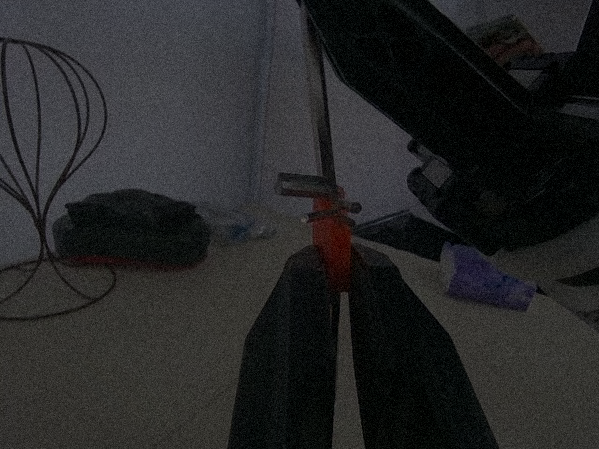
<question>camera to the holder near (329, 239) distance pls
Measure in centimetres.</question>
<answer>About 8.7 cm.</answer>
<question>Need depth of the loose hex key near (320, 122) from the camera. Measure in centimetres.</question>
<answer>About 9.3 cm.</answer>
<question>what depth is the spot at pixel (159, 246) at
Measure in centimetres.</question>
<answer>About 51.0 cm.</answer>
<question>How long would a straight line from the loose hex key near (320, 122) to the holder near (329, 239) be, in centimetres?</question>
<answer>About 3.0 cm.</answer>
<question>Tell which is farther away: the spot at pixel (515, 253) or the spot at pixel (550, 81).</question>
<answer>The spot at pixel (515, 253).</answer>
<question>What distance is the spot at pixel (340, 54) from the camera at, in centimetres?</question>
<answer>About 8.6 cm.</answer>
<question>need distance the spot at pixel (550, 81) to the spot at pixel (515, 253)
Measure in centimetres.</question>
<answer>About 5.4 cm.</answer>
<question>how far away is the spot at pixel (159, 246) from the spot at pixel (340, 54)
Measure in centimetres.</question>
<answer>About 47.7 cm.</answer>
